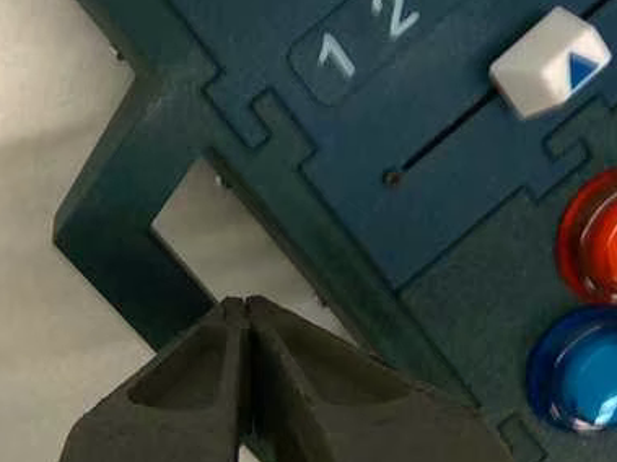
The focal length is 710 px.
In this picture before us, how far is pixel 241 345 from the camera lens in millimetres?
113

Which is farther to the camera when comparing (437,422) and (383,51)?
(383,51)

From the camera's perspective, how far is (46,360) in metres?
0.228

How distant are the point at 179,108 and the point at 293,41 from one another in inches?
1.00

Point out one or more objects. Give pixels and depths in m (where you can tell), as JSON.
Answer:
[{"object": "end handle", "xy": [121, 215]}, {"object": "white slider cap", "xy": [547, 64], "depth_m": 0.143}]

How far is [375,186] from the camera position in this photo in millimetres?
149

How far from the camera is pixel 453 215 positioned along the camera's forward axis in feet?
0.514

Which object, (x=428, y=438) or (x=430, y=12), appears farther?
(x=430, y=12)

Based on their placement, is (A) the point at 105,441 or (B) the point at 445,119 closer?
(A) the point at 105,441

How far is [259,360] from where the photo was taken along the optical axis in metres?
0.122

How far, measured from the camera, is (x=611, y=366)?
0.551ft

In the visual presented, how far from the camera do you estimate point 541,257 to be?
0.166 metres

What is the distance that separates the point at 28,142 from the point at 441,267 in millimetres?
129

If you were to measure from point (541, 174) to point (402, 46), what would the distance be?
4.3 cm

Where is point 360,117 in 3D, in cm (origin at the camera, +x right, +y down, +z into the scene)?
(1.0, -2.3, 14.5)

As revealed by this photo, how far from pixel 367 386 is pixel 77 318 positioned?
155mm

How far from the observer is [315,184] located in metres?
0.145

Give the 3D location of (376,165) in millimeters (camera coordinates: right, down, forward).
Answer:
(13, -14, 148)
